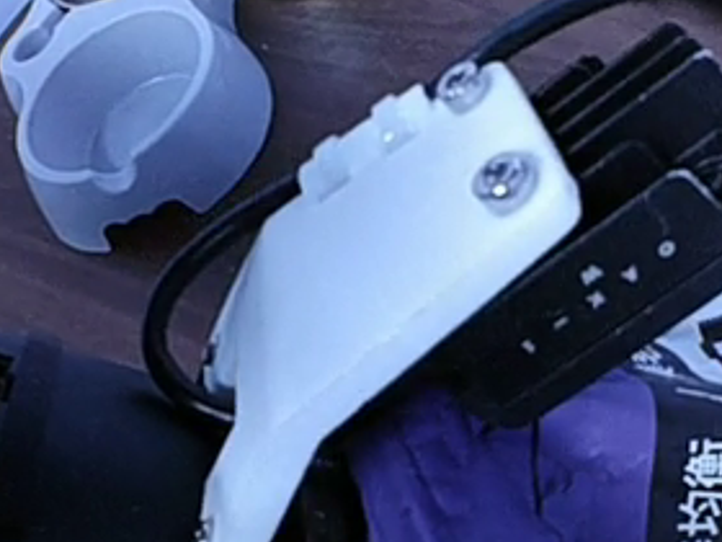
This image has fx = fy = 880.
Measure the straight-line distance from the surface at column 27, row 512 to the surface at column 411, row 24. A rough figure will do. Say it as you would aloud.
Four hundred thirty-five millimetres

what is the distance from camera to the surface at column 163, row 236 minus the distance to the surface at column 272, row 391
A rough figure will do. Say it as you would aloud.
Three hundred seventy-seven millimetres

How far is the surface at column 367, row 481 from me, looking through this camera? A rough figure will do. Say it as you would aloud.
One hundred fourteen millimetres

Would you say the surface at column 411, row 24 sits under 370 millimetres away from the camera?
Nope

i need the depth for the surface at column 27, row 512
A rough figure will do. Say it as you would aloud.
One hundred fourteen millimetres

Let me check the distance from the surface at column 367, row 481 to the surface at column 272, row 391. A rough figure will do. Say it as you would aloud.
Nineteen millimetres

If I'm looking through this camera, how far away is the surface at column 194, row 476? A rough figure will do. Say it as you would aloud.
One hundred twenty-seven millimetres

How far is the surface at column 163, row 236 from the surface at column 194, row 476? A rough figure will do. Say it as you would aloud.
Three hundred seventy millimetres

